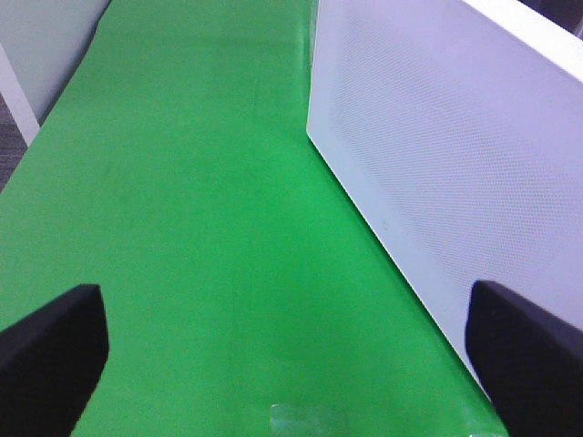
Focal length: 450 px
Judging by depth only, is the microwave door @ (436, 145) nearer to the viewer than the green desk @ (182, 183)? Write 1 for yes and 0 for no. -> 1
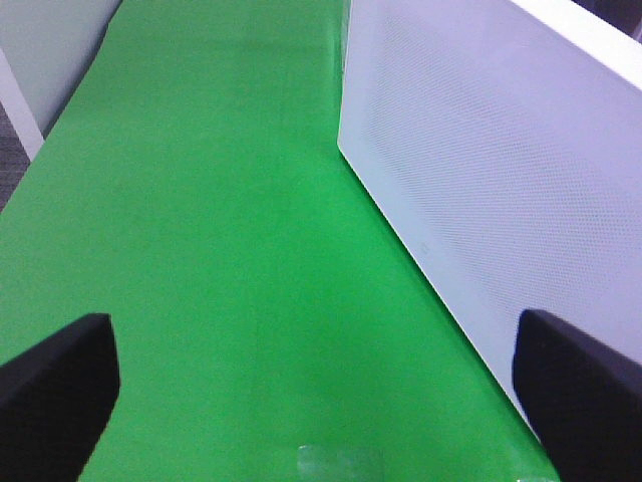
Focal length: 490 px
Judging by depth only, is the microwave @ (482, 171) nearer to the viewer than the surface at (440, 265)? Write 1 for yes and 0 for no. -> 1
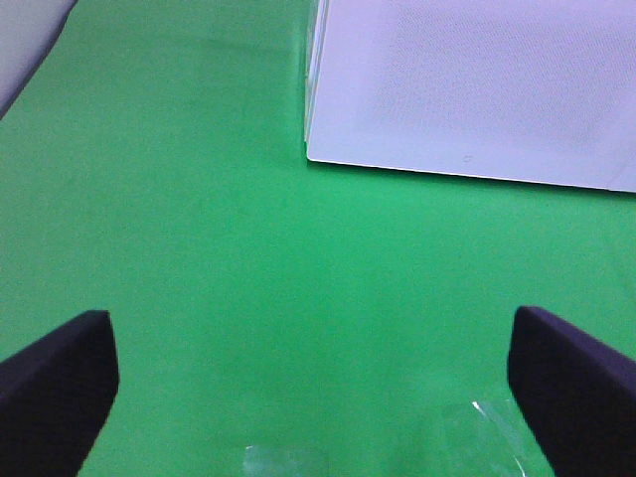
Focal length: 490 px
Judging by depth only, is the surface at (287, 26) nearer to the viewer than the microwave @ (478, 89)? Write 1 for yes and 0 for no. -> 0
